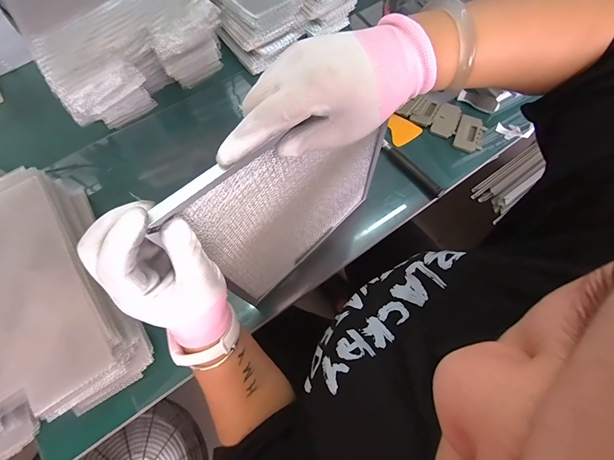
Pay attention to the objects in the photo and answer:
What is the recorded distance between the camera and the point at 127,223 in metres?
0.210

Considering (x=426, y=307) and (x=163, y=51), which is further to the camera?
(x=163, y=51)

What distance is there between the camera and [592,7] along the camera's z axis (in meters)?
0.232

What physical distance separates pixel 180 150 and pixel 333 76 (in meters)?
0.638

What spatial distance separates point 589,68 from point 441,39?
0.127 meters

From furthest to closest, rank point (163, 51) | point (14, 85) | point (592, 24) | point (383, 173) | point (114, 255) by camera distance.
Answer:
1. point (14, 85)
2. point (383, 173)
3. point (163, 51)
4. point (592, 24)
5. point (114, 255)

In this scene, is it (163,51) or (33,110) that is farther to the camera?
(33,110)

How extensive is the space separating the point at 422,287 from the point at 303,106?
217 mm

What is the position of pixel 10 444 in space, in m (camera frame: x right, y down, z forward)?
(-0.396, 0.287, 0.456)

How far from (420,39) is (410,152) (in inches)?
28.59

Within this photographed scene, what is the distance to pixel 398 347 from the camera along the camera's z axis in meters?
0.296

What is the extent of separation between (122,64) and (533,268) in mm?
642

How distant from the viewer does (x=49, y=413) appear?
0.433 meters

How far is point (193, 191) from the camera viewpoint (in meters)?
0.232

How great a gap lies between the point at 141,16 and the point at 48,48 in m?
0.148

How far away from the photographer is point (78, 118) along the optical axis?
1.805ft

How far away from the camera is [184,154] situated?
759 millimetres

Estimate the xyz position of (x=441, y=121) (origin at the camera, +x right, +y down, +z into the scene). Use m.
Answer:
(0.283, -0.228, 0.647)

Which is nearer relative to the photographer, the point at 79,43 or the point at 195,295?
the point at 195,295

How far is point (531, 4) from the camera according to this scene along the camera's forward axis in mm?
238

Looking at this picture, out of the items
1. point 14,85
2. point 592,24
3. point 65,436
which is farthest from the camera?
point 14,85

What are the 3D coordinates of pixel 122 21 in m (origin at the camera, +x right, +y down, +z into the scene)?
(-0.301, -0.343, 0.527)

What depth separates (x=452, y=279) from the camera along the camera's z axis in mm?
299
